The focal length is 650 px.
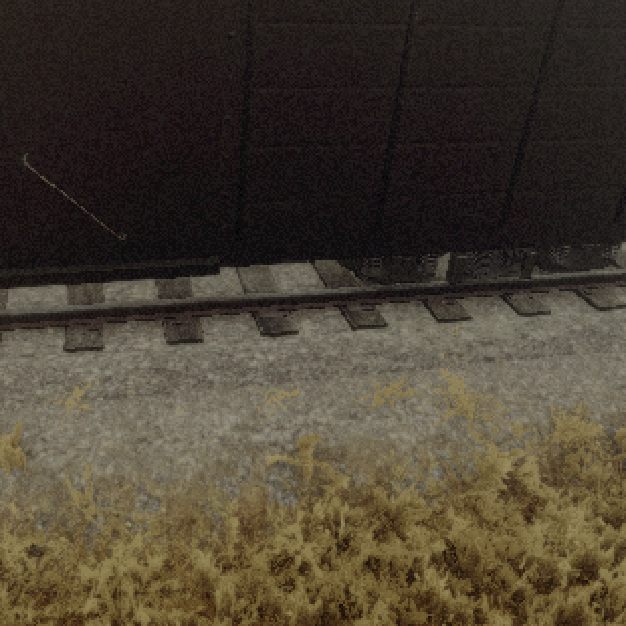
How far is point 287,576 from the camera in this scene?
5.19m

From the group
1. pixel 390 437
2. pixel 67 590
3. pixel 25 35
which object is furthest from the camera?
pixel 390 437

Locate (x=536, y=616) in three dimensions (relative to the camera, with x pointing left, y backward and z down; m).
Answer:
(-1.63, -5.40, 2.25)

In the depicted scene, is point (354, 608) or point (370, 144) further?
point (370, 144)

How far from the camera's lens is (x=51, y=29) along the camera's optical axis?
4.31 meters

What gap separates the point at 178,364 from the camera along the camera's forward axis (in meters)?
6.53

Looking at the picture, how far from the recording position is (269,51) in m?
4.93

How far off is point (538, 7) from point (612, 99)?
130cm

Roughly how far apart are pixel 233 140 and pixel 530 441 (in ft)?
13.2

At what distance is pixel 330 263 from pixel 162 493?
389cm

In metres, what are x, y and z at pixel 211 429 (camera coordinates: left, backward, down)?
(0.97, -6.03, 1.05)

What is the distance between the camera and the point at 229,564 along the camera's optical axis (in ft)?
17.9

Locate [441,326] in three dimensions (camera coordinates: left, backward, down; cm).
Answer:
(-140, -762, 11)

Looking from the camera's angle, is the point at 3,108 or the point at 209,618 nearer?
the point at 3,108

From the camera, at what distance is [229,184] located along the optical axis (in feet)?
18.0

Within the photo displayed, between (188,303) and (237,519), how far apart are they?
2520 mm

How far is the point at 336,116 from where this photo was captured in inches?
214

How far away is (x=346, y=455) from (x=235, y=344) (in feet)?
5.40

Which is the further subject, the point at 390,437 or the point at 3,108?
the point at 390,437

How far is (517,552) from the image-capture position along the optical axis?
18.3ft

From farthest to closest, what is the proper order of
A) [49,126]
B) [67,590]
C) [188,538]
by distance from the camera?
[188,538], [67,590], [49,126]

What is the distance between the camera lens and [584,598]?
5410mm

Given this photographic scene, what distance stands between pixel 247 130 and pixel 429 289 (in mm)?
3508
